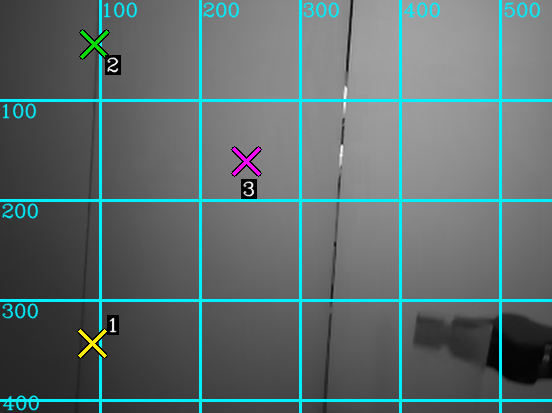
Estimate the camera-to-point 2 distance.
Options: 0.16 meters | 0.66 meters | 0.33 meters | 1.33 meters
0.66 meters
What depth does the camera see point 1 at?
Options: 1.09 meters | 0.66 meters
0.66 meters
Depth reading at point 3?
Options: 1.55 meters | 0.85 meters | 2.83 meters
0.85 meters
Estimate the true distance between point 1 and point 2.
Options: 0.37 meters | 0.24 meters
0.24 meters
